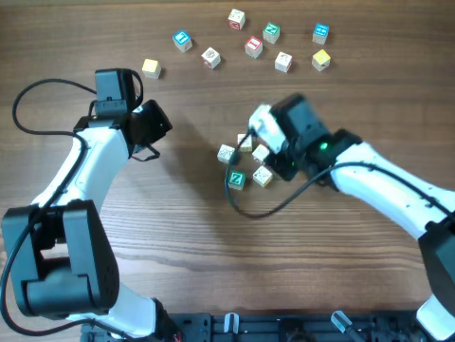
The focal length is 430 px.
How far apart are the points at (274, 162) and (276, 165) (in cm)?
0.6
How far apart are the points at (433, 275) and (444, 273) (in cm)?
3.1
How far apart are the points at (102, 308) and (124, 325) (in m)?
0.141
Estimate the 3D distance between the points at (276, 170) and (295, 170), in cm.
3.7
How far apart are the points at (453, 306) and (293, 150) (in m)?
0.350
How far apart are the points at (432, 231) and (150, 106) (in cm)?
56.0
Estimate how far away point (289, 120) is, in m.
0.660
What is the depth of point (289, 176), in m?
0.784
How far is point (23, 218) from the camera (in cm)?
44.7
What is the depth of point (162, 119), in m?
0.807
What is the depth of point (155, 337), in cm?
67.7
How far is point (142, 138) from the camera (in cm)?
76.0
